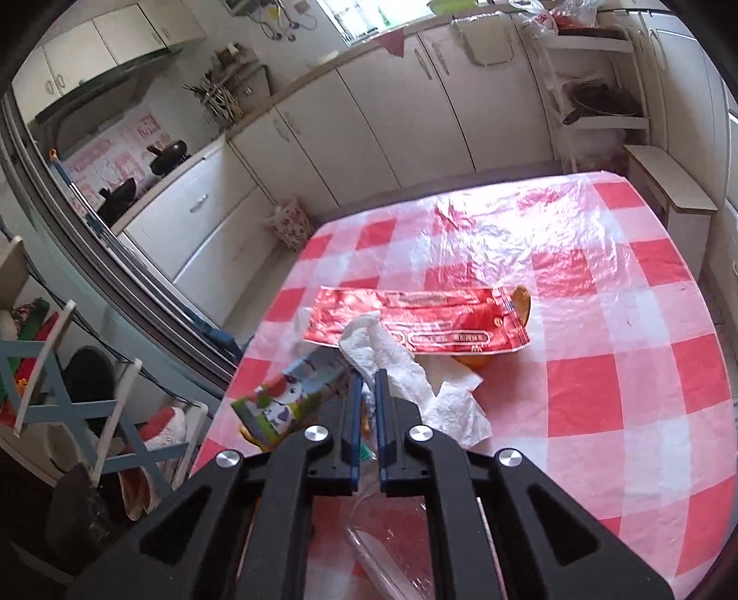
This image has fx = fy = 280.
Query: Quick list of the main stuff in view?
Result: Checked table, wrappers, tissue, gripper, cabinets, pans, shoe rack
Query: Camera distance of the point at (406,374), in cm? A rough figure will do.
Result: 14
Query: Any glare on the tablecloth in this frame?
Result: Yes, the far part of the tablecloth has bright, shiny reflections.
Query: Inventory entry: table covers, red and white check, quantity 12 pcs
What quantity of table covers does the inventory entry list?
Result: The entry lists 12 pcs.
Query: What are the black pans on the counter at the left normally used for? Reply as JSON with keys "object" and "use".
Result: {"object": "pan", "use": "cooking food"}
